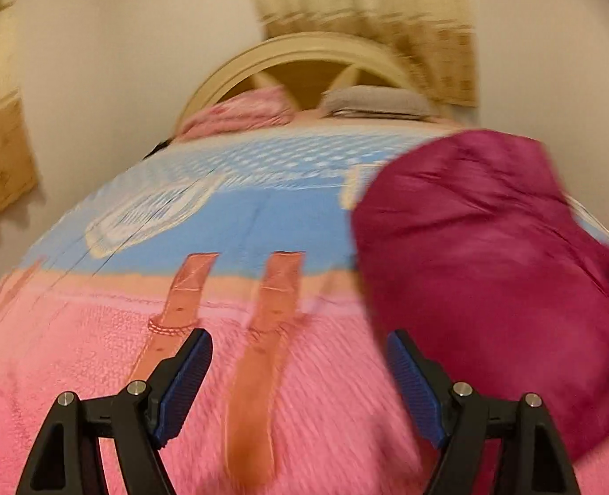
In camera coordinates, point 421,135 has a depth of 928 millimetres.
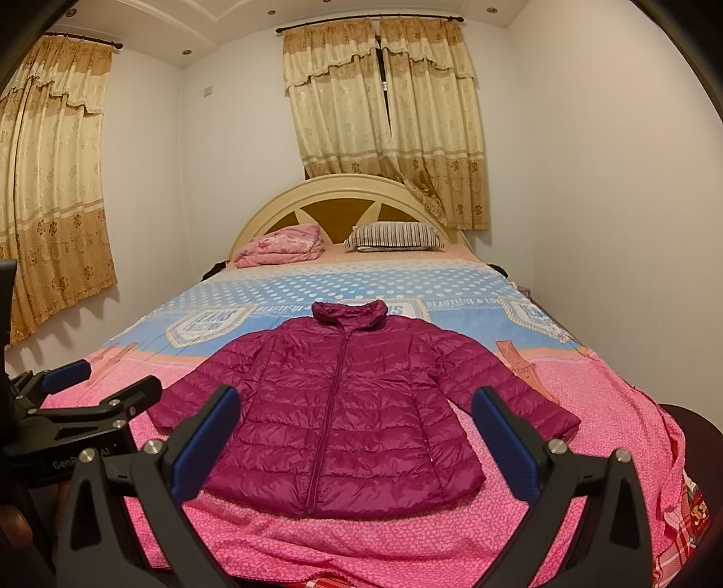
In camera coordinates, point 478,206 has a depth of 1863 millimetres.
